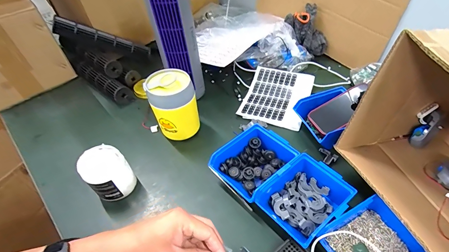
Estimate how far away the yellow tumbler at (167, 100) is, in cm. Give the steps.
Endpoints: (161, 69), (188, 138)
Physical size ≈ 15.8 cm
Apparent size = √((188 − 161)² + (138 − 69)²) = 74 px
Focal length ≈ 260 px
Distance = focal length × physical size ÷ apparent size = 260 × 15.8 ÷ 74 = 55.5 cm
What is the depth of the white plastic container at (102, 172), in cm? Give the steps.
Endpoints: (87, 149), (127, 196)
Physical size ≈ 11.6 cm
Apparent size = √((127 − 87)² + (196 − 149)²) = 62 px
Distance = focal length × physical size ÷ apparent size = 260 × 11.6 ÷ 62 = 48.6 cm
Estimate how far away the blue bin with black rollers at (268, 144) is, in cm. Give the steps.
Endpoints: (274, 132), (225, 183)
Physical size ≈ 14.2 cm
Apparent size = √((274 − 225)² + (183 − 132)²) = 71 px
Distance = focal length × physical size ÷ apparent size = 260 × 14.2 ÷ 71 = 52.0 cm
